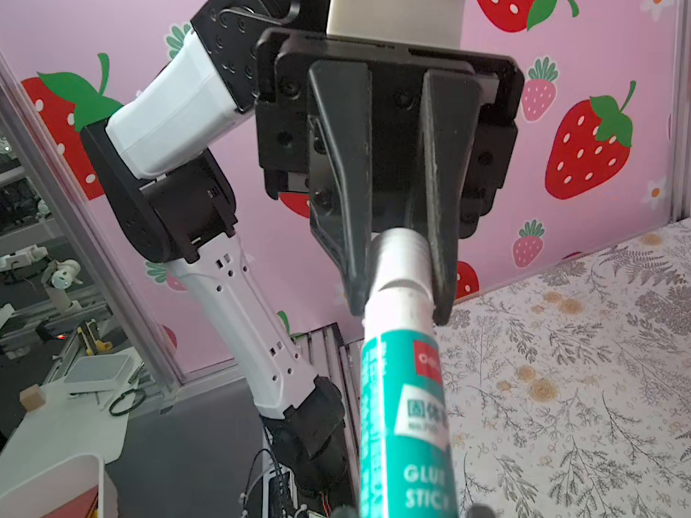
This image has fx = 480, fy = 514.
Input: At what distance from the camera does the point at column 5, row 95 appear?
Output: 67.1 cm
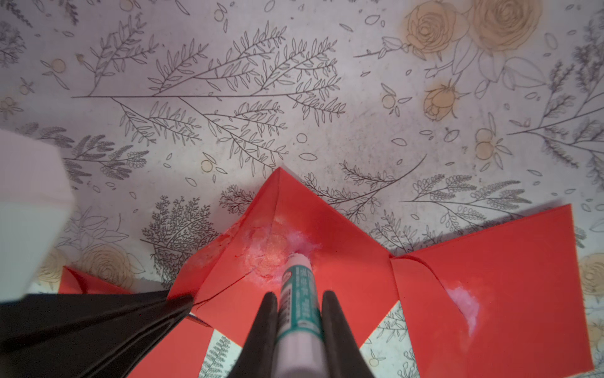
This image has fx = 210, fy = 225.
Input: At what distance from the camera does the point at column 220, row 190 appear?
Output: 13.1 cm
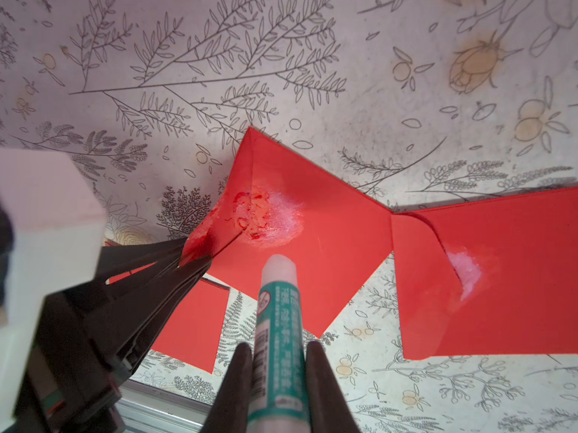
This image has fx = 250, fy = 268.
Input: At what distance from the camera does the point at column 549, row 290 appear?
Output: 15.1 cm
